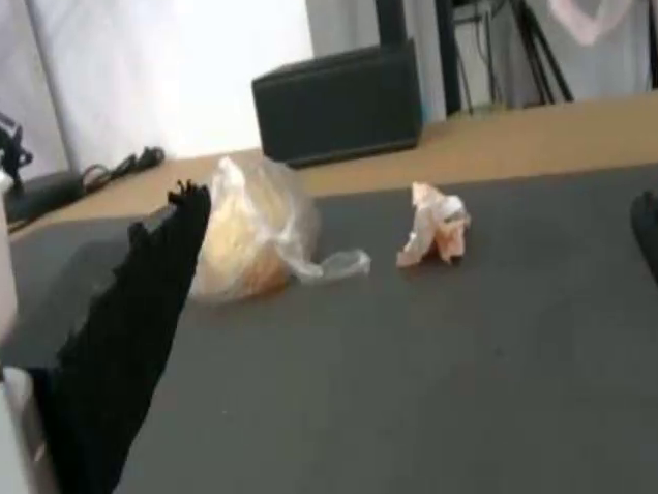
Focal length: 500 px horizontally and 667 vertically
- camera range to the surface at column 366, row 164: 0.60 m.
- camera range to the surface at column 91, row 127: 1.00 m.
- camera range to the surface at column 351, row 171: 0.58 m.
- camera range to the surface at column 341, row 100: 0.61 m.
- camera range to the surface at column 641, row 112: 0.54 m.
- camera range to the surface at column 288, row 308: 0.35 m.
